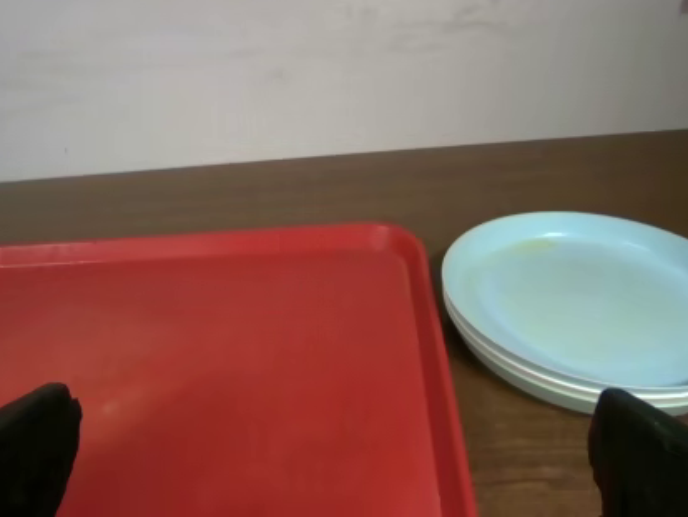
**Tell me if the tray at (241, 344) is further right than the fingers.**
No

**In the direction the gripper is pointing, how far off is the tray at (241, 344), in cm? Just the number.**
21.9

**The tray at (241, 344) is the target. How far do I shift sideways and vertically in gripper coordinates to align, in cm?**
left 6.1; down 15.6

